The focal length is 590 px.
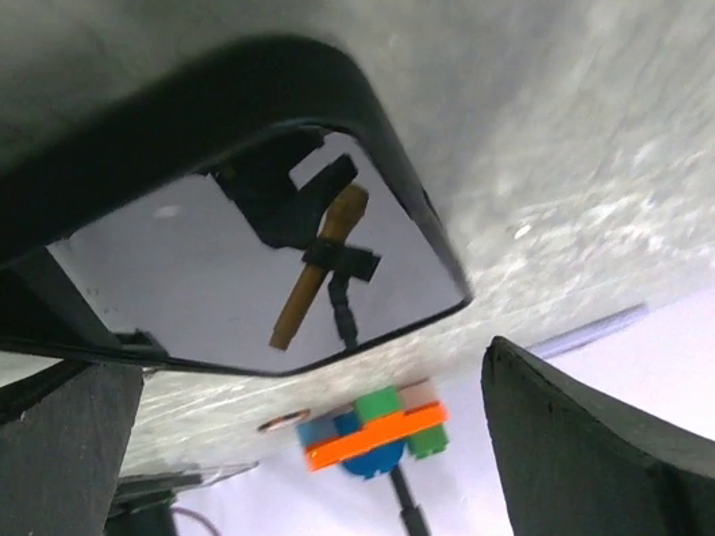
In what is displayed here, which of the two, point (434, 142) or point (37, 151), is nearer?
point (37, 151)

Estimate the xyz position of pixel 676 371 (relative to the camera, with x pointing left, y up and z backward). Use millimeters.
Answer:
(-414, -135, -772)

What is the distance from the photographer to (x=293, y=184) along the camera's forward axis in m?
0.084

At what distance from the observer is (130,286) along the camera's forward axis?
0.307 feet

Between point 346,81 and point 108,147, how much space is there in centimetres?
3.1

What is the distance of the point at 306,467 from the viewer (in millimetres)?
773

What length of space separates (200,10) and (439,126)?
5.4 centimetres

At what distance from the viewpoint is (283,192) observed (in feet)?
0.277

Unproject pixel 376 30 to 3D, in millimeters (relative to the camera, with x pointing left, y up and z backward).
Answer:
(-2, 31, -76)

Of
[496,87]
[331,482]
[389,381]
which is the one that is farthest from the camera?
[331,482]

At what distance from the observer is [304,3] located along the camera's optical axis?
0.067m

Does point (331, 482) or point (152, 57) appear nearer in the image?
point (152, 57)

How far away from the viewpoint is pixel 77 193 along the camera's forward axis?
0.235ft

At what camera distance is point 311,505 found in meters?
0.761

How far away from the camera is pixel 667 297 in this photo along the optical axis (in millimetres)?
628

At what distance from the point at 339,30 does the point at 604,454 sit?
0.067 m

